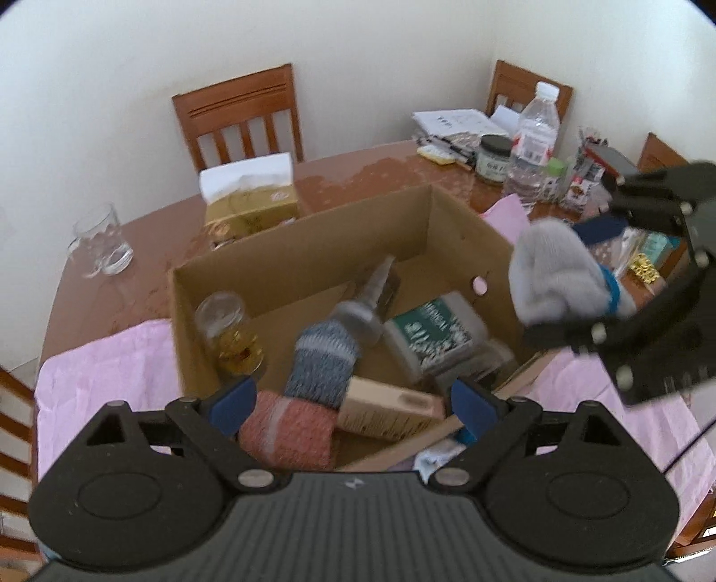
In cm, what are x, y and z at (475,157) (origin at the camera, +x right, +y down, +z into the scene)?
(23.4, -28.1, 58.0)

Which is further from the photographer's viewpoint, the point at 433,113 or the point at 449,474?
the point at 433,113

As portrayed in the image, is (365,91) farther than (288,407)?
Yes

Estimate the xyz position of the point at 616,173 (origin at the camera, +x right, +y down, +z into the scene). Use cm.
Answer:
(32.0, -15.7, 29.3)

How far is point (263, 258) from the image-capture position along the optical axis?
12.21 inches

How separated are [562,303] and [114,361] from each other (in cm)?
43.1

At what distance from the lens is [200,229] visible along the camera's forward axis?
1.586 feet

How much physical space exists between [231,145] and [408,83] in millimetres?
686

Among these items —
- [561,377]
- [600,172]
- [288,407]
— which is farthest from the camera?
[600,172]

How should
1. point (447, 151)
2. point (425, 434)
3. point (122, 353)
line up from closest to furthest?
point (425, 434)
point (122, 353)
point (447, 151)

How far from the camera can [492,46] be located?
1.023 metres

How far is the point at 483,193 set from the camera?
1.727 feet

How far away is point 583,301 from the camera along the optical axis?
0.392 feet

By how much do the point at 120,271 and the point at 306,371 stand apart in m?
0.375

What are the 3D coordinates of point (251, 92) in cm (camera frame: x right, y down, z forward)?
(-31.3, -63.3, 83.4)

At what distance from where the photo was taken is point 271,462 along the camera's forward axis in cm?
23.4

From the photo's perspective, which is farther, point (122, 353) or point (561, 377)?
point (122, 353)

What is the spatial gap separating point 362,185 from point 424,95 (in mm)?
871

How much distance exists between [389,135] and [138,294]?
3.625 feet

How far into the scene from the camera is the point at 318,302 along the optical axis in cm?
37.0

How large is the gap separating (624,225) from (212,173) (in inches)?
18.00

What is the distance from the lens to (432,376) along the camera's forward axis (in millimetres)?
267

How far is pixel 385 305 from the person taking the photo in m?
0.329
